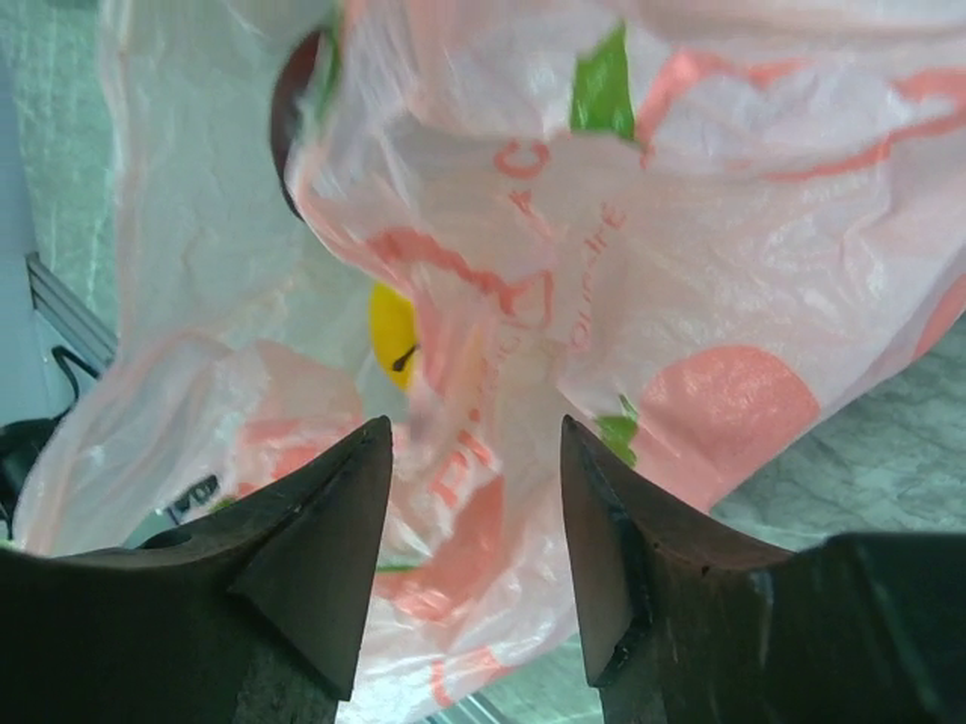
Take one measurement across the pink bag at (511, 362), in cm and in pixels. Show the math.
Real size ≈ 25.5 cm
Edges: (116, 362), (909, 362)
Size in pixels = 909 − 116 = 793 px
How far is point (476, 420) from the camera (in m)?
0.17
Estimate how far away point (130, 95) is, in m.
0.23
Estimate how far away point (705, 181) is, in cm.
16.6
